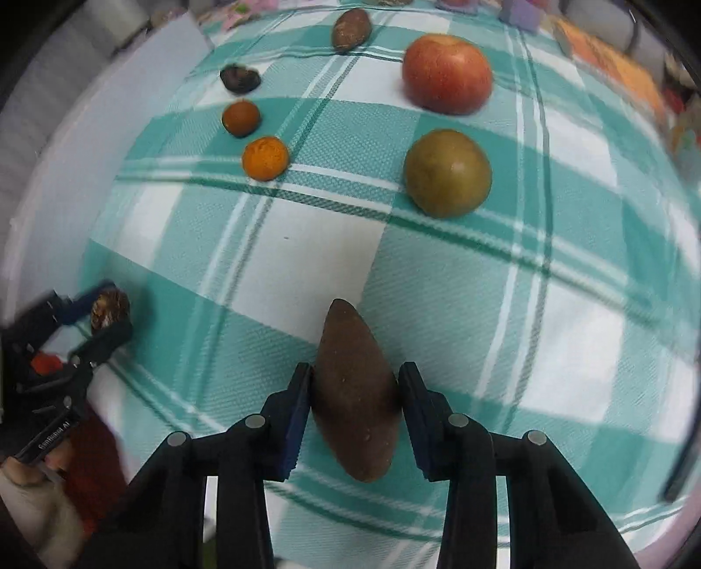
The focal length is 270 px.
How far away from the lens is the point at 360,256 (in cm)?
14.7

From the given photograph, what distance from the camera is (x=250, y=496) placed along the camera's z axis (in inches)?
1.90

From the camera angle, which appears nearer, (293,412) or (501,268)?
(293,412)

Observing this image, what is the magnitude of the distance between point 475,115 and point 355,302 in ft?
0.550

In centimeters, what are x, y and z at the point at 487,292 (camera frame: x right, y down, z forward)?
(7.2, -0.5, 13.4)

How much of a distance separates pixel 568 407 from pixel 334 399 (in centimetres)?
14.0

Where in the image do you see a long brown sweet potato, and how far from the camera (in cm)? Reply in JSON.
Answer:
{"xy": [356, 394], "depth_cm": 10.1}

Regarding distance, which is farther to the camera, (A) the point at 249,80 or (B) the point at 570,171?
(A) the point at 249,80

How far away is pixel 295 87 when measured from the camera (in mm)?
181

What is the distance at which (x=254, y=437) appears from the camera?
0.069m

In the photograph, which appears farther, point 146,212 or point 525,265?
point 146,212

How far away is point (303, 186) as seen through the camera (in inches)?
6.29

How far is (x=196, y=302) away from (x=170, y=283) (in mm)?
32

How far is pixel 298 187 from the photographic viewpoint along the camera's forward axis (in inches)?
6.30

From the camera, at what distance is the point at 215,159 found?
0.178 m

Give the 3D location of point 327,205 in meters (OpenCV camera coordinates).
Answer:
(-0.016, -0.058, 0.156)

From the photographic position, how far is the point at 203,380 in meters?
0.148

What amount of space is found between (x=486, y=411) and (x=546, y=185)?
0.152 meters
